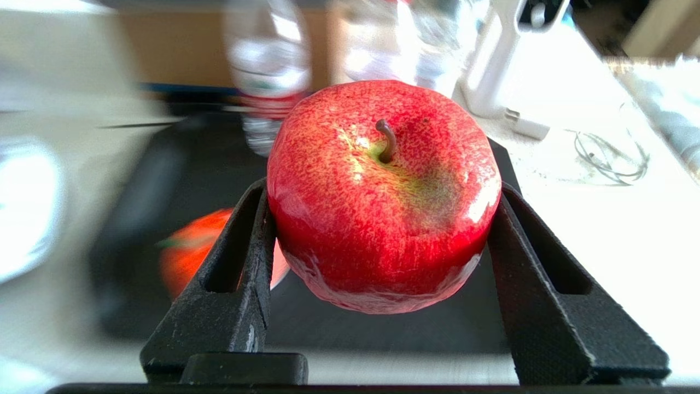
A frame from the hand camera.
Q: Find the depth of the black tray located at (382, 323). Answer in cm. Just the number.
A: 31.2
Q: How much distance lies between the blurred orange pumpkin located at (192, 251) and the black tray located at (382, 323), point to point? Answer in cm. Just the number.
A: 18.1
Q: Looking at this photo, is the spot at (348, 63) or the blurred orange pumpkin located at (192, 251) farther from where the picture was taken?
A: spot at (348, 63)
Q: What's the z-distance of the spot at (298, 287) from the camera? Answer in cm. Just the number.
A: 33.3
Q: Now find how far the spot at (348, 63) is from the spot at (298, 287). Answer in cm. Just the number.
A: 27.6
Q: Depth reading at the spot at (479, 110)? Answer in cm. Just the number.
A: 50.3
